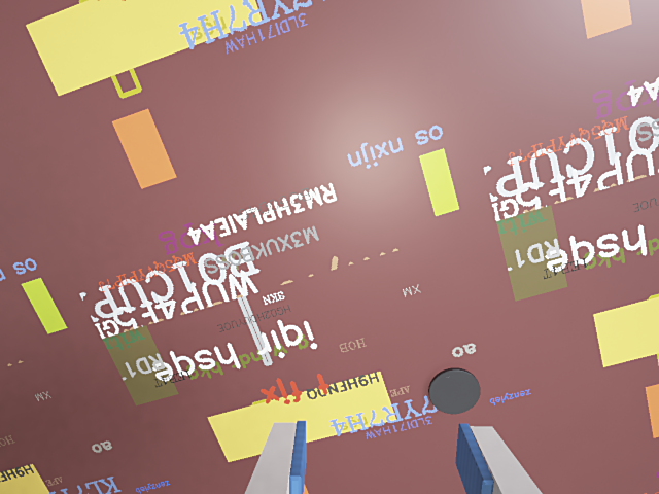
1. Quick one: lateral offset from the jaws to the spot at pixel (283, 324), in inches? Round it.
left 1
2. What planar move lines the claw up with the spot at pixel (432, 37), no forward motion, in inches? Round it.
right 1 / up 3
3. Sideways, where's the spot at pixel (524, 454) compared to the fingertips, in inches? Round it.
right 3
4. Relative to the claw's center line in the wrist camera, how far up or down is the spot at pixel (524, 454), in inches? Round it.
down 3
5. Estimate the distance between the fingertips and the coin. Use inches. Round it.
4
6. What's the approach-axis offset to the spot at pixel (524, 454) from the fingertips, in inches? Round it.
4
7. how far forward along the gripper's axis is the spot at pixel (432, 37) relative to the finger tips
Use inches. Round it.
3
